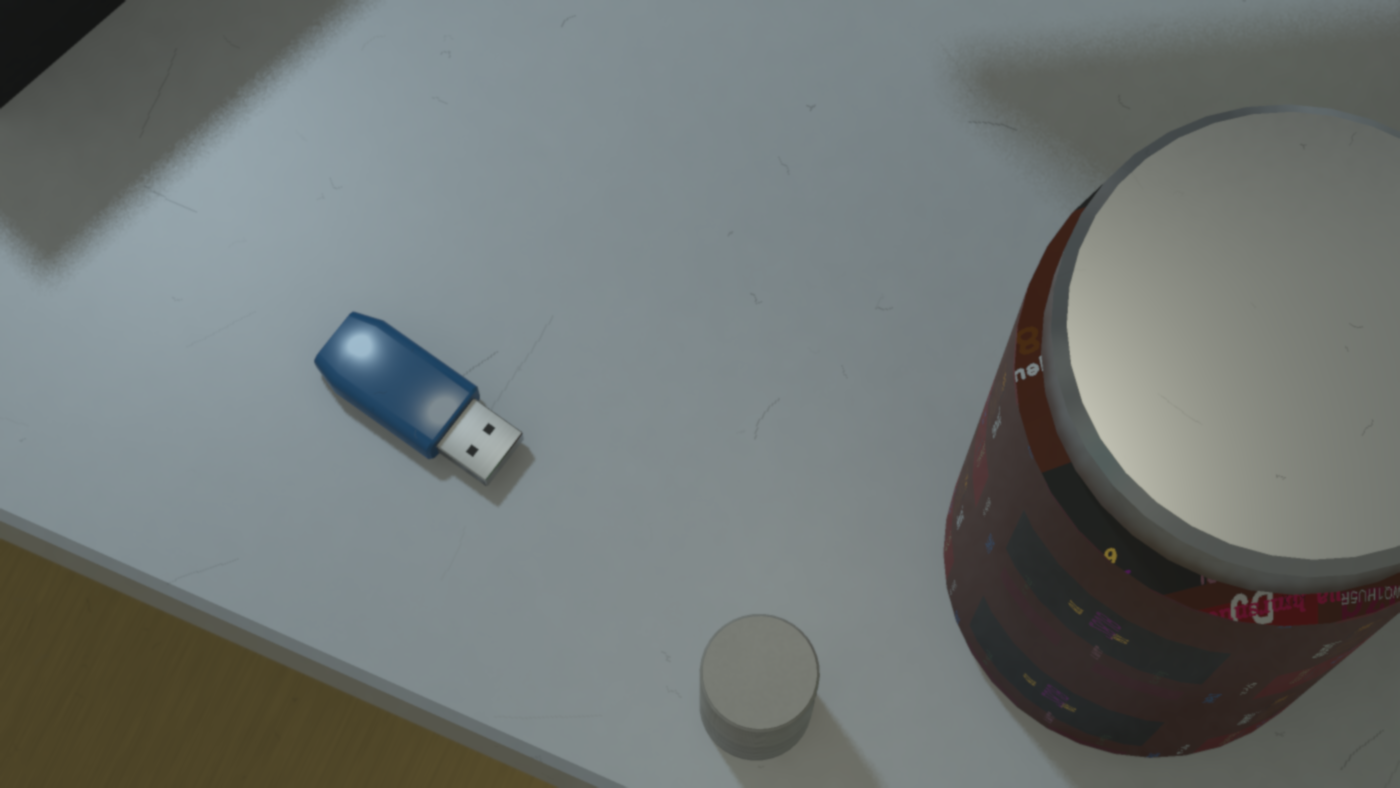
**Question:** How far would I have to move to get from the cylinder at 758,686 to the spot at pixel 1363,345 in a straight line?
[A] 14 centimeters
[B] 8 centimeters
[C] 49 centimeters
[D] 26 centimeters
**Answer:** [A]

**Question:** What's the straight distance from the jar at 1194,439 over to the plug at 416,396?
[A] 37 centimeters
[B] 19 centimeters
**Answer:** [B]

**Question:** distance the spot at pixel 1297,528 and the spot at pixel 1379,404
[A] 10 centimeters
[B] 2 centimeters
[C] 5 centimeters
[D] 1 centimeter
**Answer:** [B]

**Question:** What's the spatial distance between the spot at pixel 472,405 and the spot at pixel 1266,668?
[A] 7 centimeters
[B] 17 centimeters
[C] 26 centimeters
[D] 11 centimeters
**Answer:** [B]

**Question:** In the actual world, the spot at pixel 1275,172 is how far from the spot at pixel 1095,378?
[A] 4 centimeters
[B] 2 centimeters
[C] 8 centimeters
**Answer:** [A]

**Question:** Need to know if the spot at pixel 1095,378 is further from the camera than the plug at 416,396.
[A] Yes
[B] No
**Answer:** [B]

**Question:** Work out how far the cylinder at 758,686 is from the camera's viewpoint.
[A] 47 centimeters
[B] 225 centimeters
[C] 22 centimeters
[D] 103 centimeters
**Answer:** [A]

